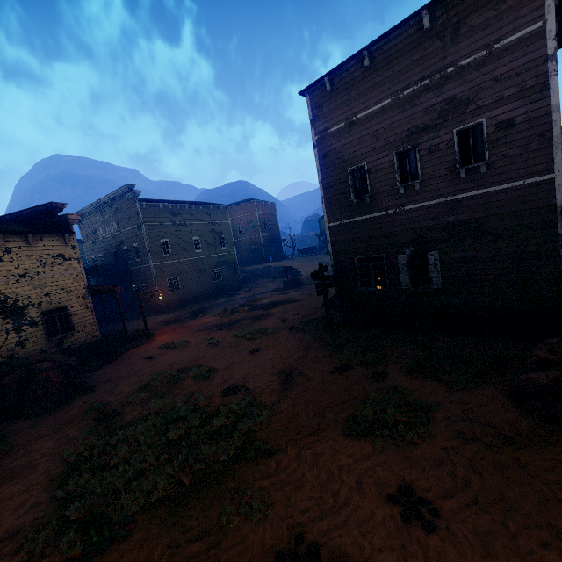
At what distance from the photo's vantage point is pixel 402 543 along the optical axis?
3.83 m

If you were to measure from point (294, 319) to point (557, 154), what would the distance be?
12.8 m

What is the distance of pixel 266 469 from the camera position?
18.4 feet

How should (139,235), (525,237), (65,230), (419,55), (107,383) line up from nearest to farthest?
(525,237), (419,55), (107,383), (65,230), (139,235)

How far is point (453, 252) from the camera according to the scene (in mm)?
10000

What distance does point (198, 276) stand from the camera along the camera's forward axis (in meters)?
32.1

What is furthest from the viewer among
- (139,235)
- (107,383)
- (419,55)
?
(139,235)

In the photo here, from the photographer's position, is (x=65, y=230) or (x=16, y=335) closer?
(x=16, y=335)

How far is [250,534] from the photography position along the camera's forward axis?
436 cm

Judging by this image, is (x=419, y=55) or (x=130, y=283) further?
(x=130, y=283)

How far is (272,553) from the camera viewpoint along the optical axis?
13.3 feet

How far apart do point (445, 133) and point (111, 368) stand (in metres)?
17.3

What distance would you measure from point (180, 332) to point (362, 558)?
1704 centimetres

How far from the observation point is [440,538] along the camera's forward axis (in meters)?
3.81

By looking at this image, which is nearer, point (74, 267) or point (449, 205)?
point (449, 205)

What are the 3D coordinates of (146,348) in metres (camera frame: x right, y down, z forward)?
(-7.84, 3.91, 16.34)

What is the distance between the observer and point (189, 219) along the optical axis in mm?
31719

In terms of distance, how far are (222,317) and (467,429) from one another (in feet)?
58.0

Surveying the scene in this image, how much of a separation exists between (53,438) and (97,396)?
2.47 meters

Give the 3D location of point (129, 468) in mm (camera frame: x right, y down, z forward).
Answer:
(-3352, 4149, 6219)

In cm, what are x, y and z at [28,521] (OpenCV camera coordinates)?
(-484, 460, 539)

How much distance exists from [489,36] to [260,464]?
42.7ft

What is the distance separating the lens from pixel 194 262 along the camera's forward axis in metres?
31.9
